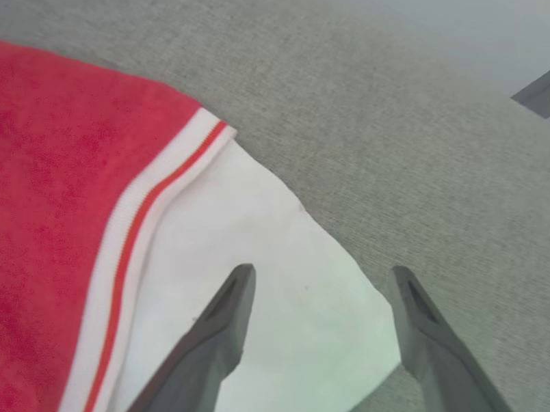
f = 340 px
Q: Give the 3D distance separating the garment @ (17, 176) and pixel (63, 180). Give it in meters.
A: 0.017
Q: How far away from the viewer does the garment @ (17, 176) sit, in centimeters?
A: 14.1
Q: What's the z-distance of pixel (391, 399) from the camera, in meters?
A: 0.145
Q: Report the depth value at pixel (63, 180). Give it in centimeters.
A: 14.3
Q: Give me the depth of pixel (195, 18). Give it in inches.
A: 6.7
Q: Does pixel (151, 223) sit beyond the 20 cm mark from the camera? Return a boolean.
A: false
